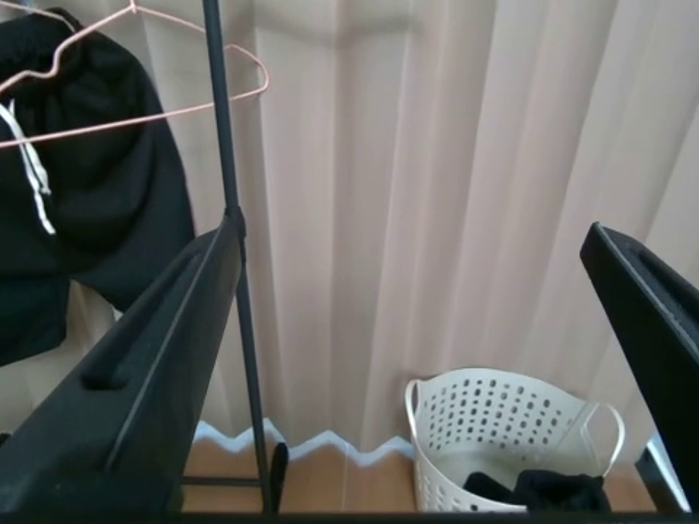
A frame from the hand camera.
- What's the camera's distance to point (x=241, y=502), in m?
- Approx. 1.23 m.
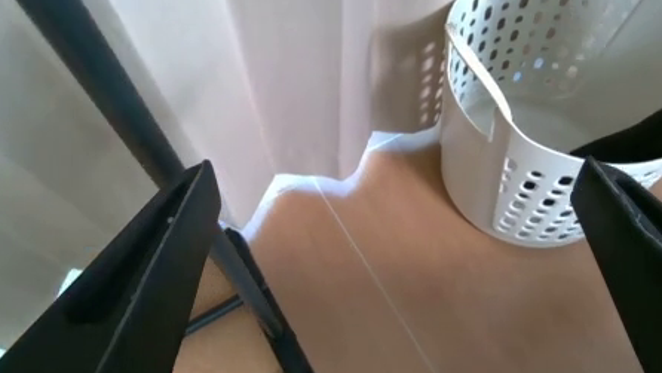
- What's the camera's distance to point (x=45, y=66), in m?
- Approx. 0.54 m.
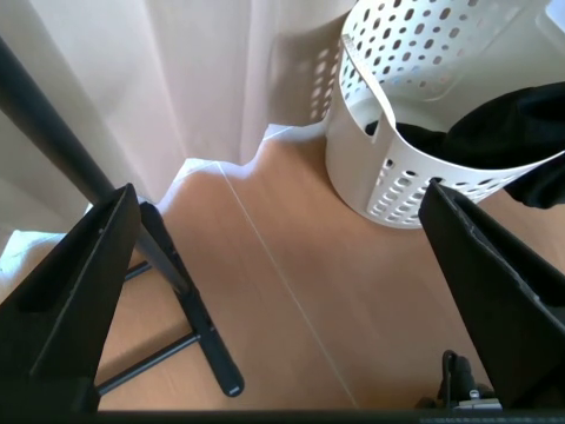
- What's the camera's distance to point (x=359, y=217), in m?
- Approx. 0.84 m.
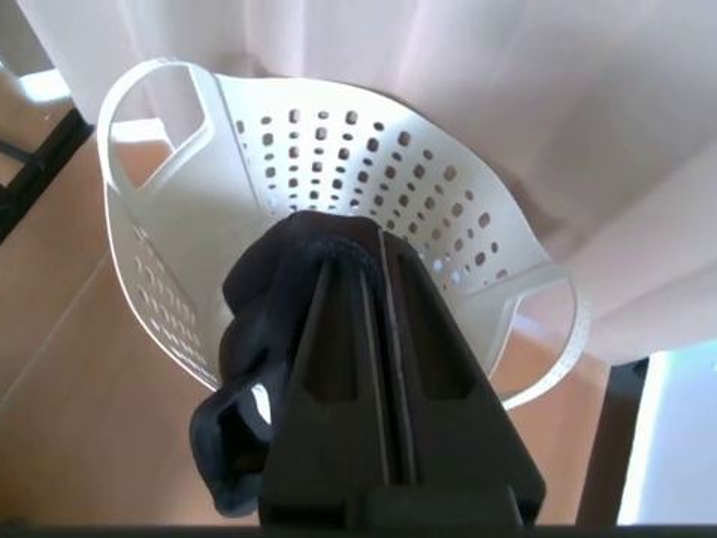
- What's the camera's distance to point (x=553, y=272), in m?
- Approx. 0.46 m.
